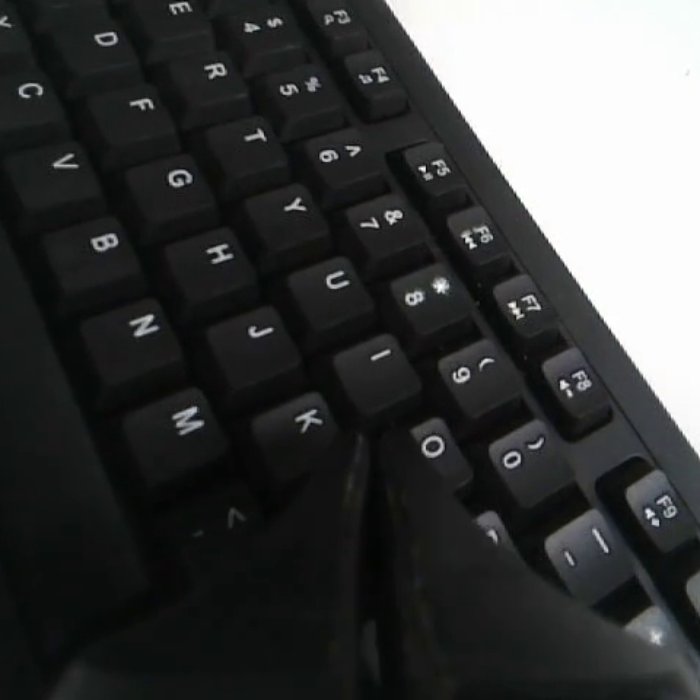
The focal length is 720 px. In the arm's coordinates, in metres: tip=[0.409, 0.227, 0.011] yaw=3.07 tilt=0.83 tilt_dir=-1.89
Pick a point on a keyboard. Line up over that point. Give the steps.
Keyboard: at (270, 244)
Going straight down, the gripper lands at: (361, 529)
Error right in the image ~ -0.019 m
Error up in the image ~ 0.055 m
Image right, in the arm's axes = (cos(yaw), sin(yaw)) = (cos(3.07), sin(3.07)) = (-0.997, 0.072)
Image up, in the arm's axes = (-sin(yaw), cos(yaw)) = (-0.072, -0.997)
Move = error right * image right + error up * image up = -0.019 * (-0.997, 0.072) + 0.055 * (-0.072, -0.997) = (0.015, -0.056) m
Target = tip + move = (0.409, 0.227) + (0.015, -0.056) = (0.424, 0.171) m
Distance to move = sqrt(0.015**2 + (-0.056)**2) = 0.058 m
Lined up before moving (within 0.02 m)? 0.058 >= 0.02, so no
